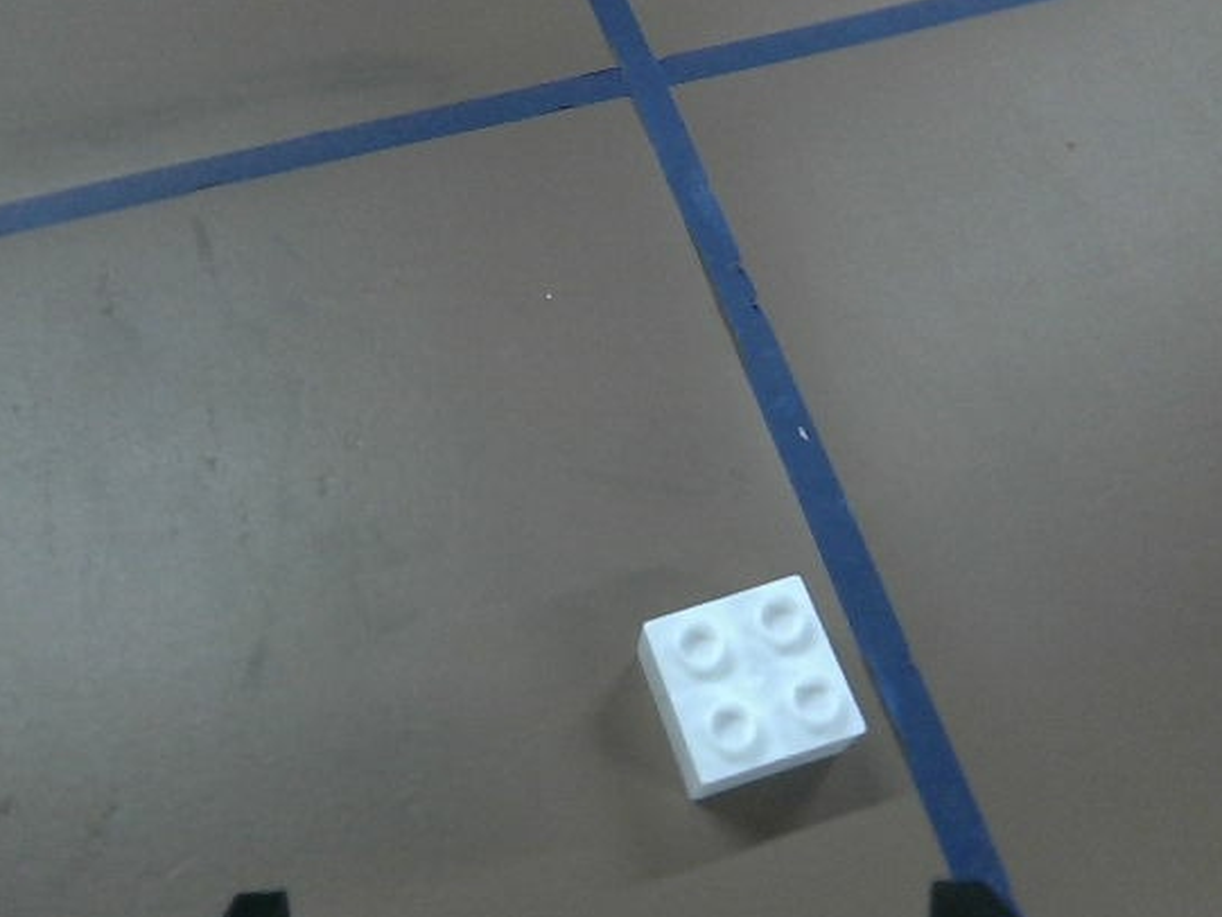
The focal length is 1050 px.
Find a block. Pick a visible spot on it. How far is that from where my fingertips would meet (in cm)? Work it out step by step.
Where the fingertips would meet: pixel (603, 913), depth ≈ 16.0 cm
Block: pixel (744, 676), depth ≈ 19.2 cm
Forward = object depth − fingertip depth = 19.2 − 16.0 = 3.2 cm
Right of the fingertips ≈ 2.8 cm
Down from the fingertips ≈ -3.2 cm
Total distance = √(forward² + right² + down²) = √(3.2² + 2.8² + (-3.2)²) = 5.3 cm
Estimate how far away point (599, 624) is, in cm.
21.8
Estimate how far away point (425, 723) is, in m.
0.211
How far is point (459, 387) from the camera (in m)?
0.240
